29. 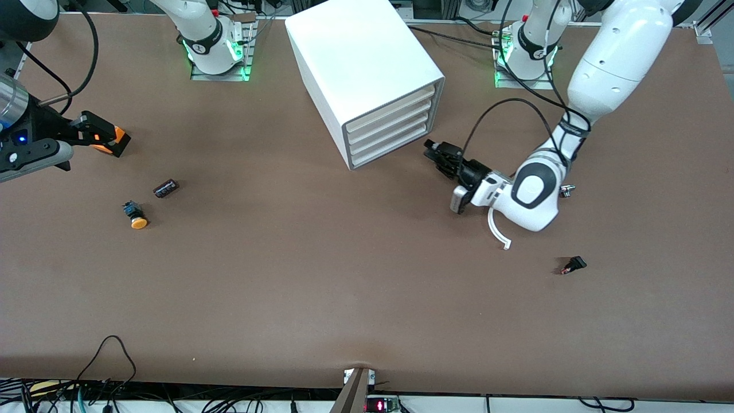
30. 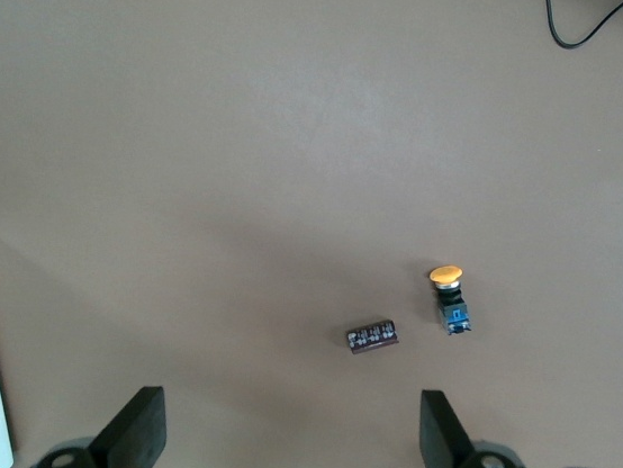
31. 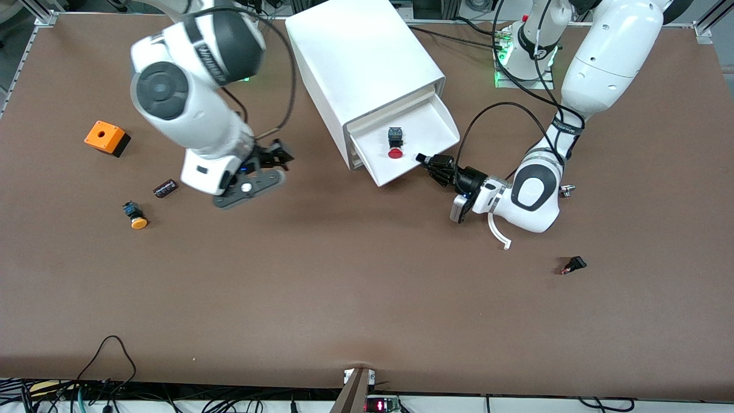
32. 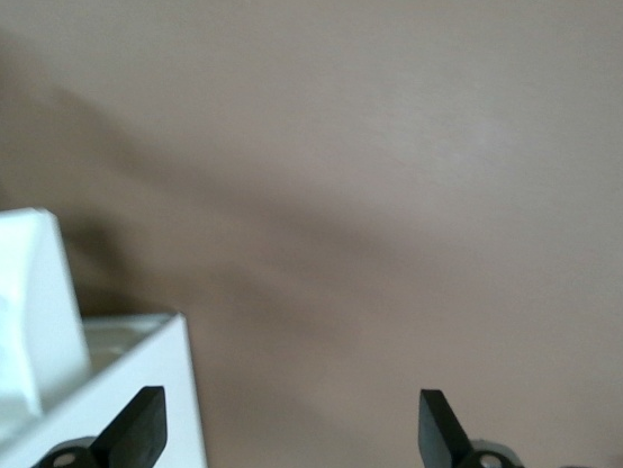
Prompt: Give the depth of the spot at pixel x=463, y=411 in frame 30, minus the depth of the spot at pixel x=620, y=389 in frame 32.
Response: 136 millimeters

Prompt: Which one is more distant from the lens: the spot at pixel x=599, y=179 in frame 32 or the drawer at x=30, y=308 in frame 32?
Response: the spot at pixel x=599, y=179 in frame 32

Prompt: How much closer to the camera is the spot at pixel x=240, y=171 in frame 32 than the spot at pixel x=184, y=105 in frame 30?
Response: 86 millimeters

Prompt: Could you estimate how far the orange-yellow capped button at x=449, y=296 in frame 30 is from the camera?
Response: ~529 millimeters

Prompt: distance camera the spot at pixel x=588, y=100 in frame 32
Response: ~401 millimeters

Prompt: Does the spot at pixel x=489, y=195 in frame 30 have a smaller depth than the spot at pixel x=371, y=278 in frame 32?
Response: no

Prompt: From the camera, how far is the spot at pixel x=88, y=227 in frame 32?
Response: ~497 millimeters

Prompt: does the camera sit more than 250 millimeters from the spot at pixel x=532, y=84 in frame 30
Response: yes

